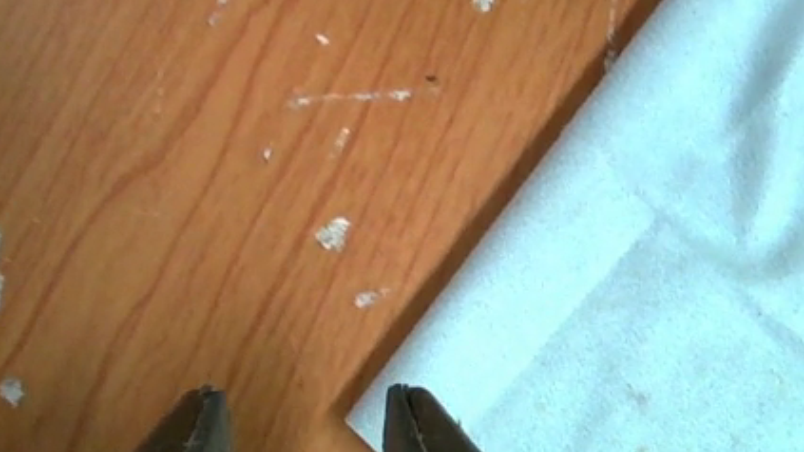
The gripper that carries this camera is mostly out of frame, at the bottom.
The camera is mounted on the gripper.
- right of the claw: the cloth @ (668, 344)?
= yes
